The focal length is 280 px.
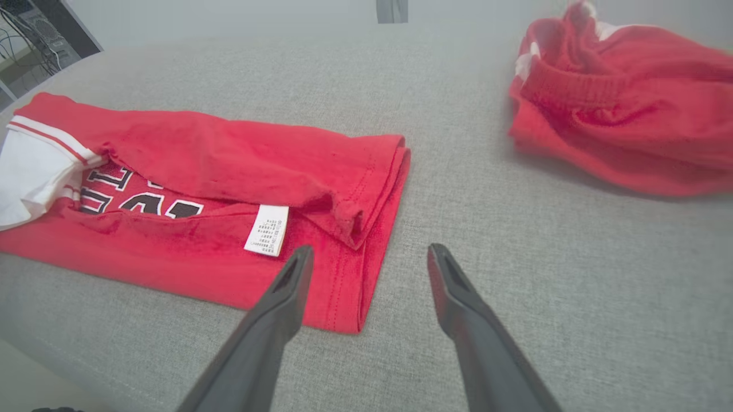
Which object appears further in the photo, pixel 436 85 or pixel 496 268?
pixel 436 85

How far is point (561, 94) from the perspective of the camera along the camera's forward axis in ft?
0.540

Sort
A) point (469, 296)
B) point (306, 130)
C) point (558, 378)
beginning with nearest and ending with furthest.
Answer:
point (469, 296) → point (558, 378) → point (306, 130)

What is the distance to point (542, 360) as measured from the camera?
0.125 meters

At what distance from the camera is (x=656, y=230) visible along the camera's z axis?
0.480ft

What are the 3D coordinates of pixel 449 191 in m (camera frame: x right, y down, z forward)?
(0.054, -0.008, 0.181)

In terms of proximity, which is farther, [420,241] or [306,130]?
[306,130]

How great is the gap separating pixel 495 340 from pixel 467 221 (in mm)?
108

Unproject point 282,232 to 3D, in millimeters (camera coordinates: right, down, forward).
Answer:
(-49, 17, 169)

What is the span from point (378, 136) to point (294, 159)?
6.5 centimetres

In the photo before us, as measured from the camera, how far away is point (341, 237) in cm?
16.9

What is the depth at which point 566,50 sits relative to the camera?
0.649 feet

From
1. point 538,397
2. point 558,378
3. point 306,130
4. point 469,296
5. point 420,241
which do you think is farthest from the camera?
point 306,130

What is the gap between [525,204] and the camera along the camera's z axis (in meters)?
0.167

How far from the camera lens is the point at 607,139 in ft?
0.507

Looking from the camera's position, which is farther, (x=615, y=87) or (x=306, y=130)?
(x=306, y=130)

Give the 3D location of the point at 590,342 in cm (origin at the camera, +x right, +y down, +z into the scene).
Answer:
(10.3, 6.4, 12.5)

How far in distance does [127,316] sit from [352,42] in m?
0.338

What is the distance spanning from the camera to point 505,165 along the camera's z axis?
0.186 meters

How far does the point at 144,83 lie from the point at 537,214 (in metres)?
0.476

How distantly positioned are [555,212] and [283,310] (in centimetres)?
16.0

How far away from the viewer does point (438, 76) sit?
0.261 m

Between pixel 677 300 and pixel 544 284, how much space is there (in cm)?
6.1
